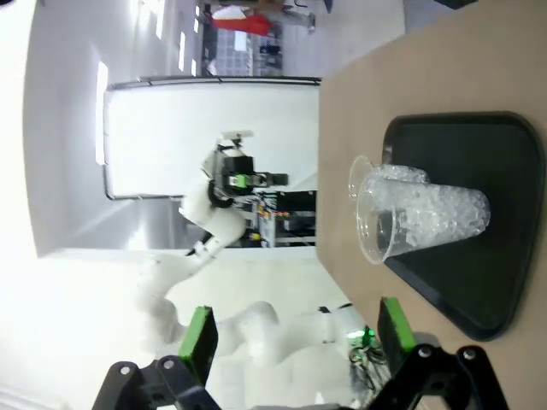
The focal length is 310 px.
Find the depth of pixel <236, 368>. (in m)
approximately 2.04 meters
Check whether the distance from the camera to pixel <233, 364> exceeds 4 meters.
no
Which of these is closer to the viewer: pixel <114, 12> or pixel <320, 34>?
pixel <114, 12>
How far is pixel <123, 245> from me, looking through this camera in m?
approximately 3.49 meters
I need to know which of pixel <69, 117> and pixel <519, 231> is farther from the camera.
pixel <69, 117>
